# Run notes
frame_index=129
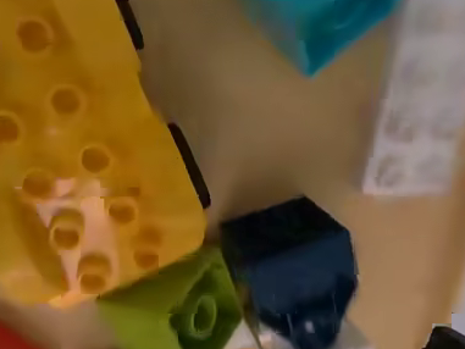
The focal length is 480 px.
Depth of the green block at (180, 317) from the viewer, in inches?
5.7 inches
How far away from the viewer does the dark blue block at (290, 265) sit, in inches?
5.6 inches
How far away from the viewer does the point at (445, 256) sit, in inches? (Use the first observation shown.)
7.9 inches
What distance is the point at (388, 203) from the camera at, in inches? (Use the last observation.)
7.2 inches
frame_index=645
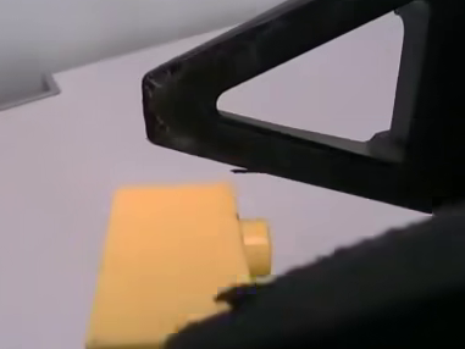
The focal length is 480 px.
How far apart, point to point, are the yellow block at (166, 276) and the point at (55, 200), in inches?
12.1 inches
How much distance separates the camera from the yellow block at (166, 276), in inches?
2.4 inches
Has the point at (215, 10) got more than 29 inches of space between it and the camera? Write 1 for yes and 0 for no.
0
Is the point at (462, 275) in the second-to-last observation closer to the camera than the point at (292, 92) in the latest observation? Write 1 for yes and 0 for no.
1
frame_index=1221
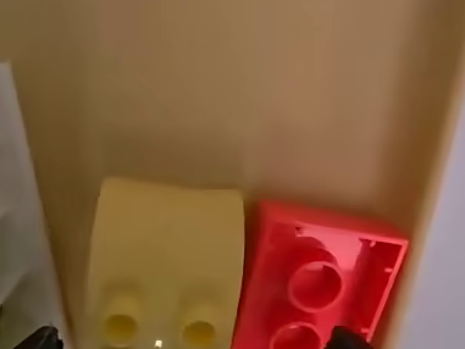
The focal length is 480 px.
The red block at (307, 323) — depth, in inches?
4.4 inches
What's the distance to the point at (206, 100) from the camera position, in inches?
4.1 inches
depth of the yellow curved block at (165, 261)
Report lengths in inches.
3.8 inches
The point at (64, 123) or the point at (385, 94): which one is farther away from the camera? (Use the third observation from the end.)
the point at (385, 94)
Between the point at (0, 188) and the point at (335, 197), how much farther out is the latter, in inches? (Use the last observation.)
0.9 inches
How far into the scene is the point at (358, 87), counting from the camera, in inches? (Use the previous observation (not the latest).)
19.3 inches
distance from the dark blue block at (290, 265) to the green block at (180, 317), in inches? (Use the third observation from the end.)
1.5 inches
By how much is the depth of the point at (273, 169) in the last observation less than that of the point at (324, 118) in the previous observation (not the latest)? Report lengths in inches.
13.3 inches
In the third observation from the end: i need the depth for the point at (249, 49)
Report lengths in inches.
5.8 inches
